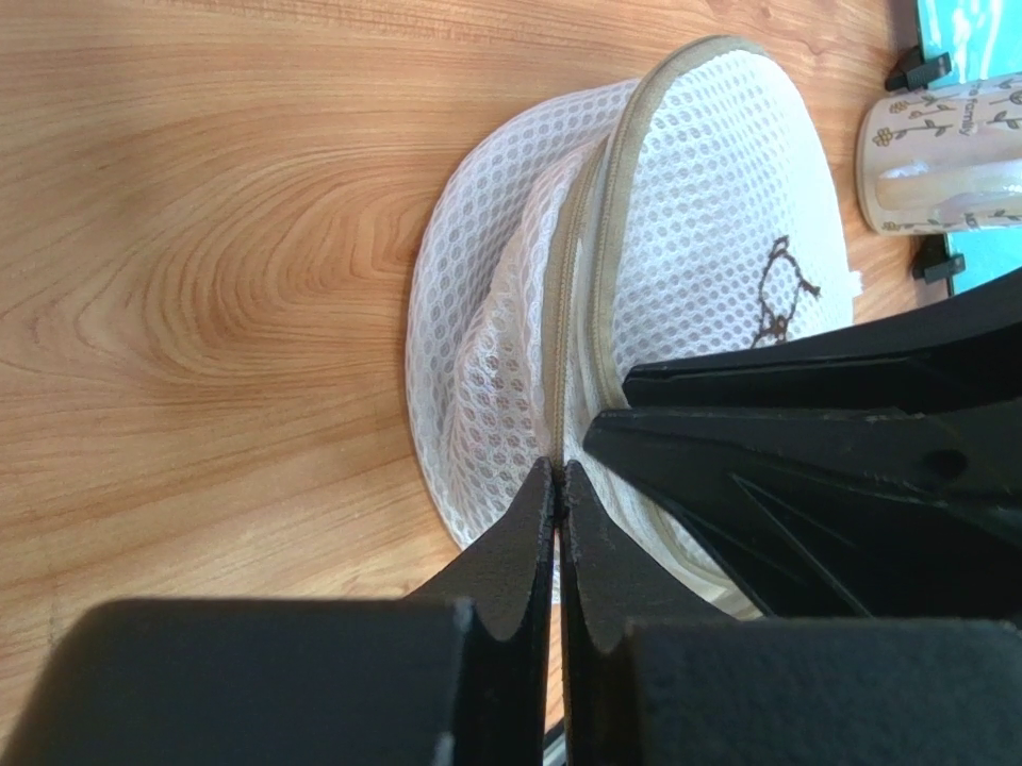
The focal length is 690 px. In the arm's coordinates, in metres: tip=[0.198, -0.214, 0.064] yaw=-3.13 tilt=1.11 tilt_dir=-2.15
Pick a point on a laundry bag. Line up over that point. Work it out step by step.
Laundry bag: pixel (633, 240)
Where the gripper would land: (457, 461)
Error right in the picture ≈ 0.029 m
Error up in the picture ≈ 0.055 m
Picture right, in the arm's axes = (cos(yaw), sin(yaw)) = (cos(-3.13), sin(-3.13)) = (-1.000, -0.012)
Picture up, in the arm's axes = (-sin(yaw), cos(yaw)) = (0.012, -1.000)
Move = error right * picture right + error up * picture up = 0.029 * (-1.000, -0.012) + 0.055 * (0.012, -1.000) = (-0.028, -0.055) m
Goal = tip + move = (0.198, -0.214) + (-0.028, -0.055) = (0.170, -0.269) m
Length of the move = sqrt((-0.028)^2 + (-0.055)^2) = 0.062 m
Already lined up (within 0.02 m)? 0.062 >= 0.02, so no
